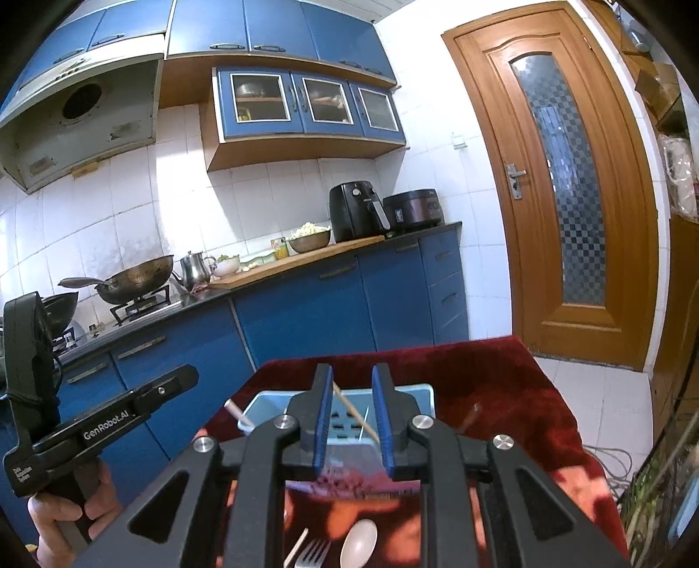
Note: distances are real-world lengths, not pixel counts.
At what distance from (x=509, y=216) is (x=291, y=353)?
120.1 centimetres

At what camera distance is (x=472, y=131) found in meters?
1.089

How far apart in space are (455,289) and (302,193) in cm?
98.8

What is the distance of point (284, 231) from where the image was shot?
1.292m

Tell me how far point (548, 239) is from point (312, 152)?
1.274 meters

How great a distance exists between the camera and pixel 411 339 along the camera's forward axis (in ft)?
3.895

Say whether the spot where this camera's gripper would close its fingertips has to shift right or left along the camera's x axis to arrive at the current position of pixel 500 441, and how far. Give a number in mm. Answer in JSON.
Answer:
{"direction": "right", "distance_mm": 44}

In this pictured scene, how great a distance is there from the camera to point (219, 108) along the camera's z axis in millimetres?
744

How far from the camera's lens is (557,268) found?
1029 mm

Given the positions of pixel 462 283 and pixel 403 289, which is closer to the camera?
pixel 403 289

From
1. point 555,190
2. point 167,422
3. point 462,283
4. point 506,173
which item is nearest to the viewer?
point 167,422

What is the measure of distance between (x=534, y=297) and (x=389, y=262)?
832 millimetres

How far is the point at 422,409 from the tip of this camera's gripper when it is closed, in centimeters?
13.2

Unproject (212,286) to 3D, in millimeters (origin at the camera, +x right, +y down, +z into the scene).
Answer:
(-476, -56, 838)

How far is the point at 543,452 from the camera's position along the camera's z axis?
0.206 meters

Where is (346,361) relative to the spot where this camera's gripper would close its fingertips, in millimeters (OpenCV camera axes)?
(-10, 85, 419)

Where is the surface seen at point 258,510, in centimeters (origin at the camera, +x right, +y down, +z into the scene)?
(-2.0, 4.5, 4.3)

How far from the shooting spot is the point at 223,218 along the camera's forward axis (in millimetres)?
1093

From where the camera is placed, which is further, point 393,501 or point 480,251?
point 480,251

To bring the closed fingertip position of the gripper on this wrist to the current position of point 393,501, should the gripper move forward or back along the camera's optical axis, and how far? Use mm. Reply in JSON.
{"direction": "forward", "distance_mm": 87}

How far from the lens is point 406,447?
7.1 centimetres

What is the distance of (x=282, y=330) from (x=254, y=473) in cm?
75.2

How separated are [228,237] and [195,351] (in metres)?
0.670

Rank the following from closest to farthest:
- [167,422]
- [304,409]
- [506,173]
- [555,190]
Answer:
[304,409] < [167,422] < [555,190] < [506,173]

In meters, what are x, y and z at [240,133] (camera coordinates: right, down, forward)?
(-0.419, -0.649, 0.809)

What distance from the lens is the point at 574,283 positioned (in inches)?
38.56

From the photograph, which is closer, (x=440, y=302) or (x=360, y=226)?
(x=360, y=226)
